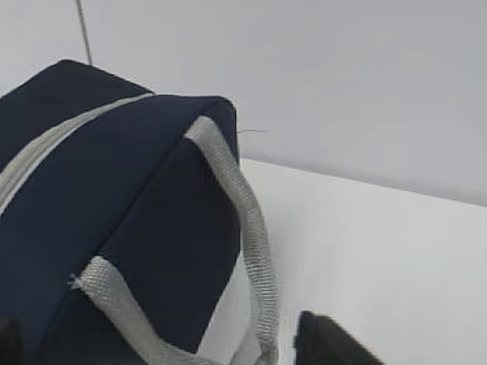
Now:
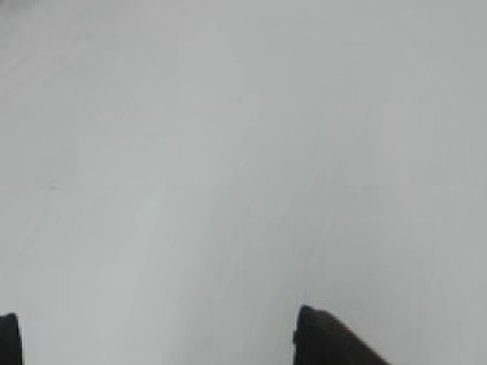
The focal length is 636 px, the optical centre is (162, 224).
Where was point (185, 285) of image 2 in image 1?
out of view
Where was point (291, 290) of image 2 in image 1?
out of view
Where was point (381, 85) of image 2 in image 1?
out of view
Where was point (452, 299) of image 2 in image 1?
out of view
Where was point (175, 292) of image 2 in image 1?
out of view
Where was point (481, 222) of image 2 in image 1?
out of view
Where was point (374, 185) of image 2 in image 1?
out of view
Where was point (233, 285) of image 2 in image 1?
out of view
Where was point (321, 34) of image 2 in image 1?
out of view
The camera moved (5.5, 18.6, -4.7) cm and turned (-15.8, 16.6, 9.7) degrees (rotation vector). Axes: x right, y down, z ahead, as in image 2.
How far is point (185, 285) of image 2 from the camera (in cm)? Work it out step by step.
In image 1: out of view, so can't triangulate
Depth ≈ 36.2 cm
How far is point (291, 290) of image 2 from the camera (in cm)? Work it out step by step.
In image 1: out of view, so can't triangulate
Depth ≈ 35.8 cm
